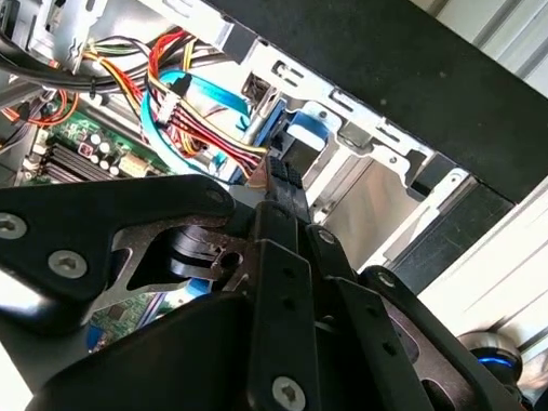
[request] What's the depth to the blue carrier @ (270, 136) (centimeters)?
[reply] about 19.1 cm
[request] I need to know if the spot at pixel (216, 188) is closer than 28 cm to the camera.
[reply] yes
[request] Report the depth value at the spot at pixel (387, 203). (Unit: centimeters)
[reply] about 26.7 cm
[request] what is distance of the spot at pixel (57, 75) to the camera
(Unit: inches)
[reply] about 10.5 in
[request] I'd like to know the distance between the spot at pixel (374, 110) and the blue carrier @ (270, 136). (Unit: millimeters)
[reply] about 48 mm
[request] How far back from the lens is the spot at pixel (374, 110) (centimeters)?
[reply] about 16.3 cm
